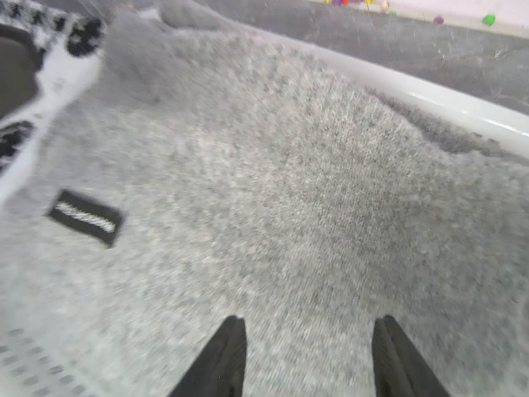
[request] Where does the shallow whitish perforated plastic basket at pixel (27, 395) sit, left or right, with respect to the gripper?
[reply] Should be left.
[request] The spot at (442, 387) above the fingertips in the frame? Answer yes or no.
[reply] No.
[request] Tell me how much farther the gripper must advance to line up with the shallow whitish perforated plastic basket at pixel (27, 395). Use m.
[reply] Something like 0.033 m.
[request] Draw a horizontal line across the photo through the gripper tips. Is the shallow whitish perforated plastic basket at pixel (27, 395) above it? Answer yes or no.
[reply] No.
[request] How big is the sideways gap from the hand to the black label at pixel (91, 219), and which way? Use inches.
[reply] Roughly 5.3 in to the left.
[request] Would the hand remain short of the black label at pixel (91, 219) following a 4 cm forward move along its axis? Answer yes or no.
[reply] yes
